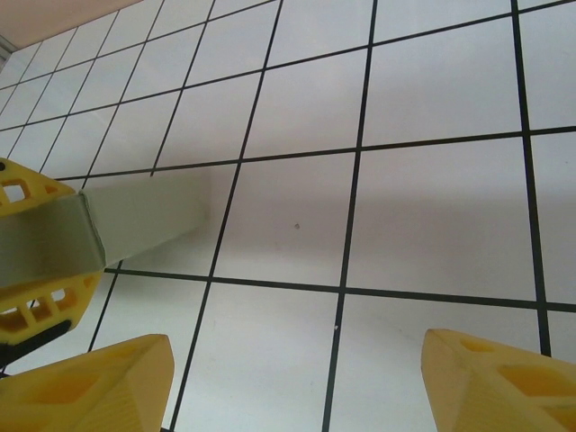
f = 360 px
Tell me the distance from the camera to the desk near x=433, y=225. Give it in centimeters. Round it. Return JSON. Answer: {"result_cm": 21}
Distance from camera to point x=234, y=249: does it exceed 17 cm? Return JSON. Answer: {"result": true}
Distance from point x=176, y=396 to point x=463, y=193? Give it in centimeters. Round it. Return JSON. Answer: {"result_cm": 22}
